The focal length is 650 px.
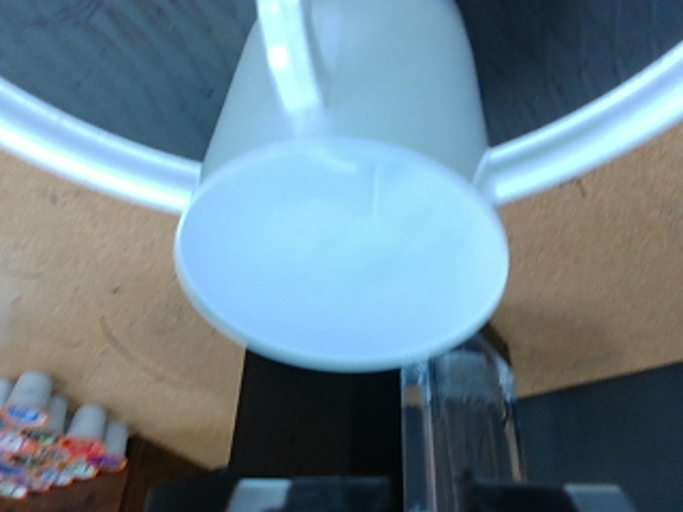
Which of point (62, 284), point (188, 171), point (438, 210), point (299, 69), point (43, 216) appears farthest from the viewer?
point (62, 284)

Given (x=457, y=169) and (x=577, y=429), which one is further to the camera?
(x=577, y=429)

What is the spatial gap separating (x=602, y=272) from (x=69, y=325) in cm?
50.5

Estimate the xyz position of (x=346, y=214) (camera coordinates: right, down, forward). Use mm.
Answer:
(-2, -12, 199)

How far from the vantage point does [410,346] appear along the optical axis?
167mm

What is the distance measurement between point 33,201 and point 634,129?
1.501ft

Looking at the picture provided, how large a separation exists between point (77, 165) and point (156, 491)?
0.268 meters

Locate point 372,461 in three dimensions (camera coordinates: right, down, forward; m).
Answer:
(0.015, 0.162, 0.511)

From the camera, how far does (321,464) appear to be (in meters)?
0.494

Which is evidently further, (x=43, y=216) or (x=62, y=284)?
(x=62, y=284)

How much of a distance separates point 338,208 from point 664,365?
0.597m

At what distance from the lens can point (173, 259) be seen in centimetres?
56.3

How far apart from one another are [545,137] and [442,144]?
0.327ft

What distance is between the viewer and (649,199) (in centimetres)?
49.2

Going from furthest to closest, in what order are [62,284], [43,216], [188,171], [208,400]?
[208,400]
[62,284]
[43,216]
[188,171]

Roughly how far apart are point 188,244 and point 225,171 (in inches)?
0.97

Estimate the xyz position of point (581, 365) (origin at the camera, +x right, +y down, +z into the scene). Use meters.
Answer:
(0.240, 0.116, 0.687)

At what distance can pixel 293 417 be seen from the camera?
0.532 m

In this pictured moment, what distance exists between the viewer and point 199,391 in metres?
0.753

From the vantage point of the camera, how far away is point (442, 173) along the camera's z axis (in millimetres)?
121

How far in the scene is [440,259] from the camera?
174mm

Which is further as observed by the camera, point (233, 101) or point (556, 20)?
point (556, 20)

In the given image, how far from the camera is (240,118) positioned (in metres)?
0.136
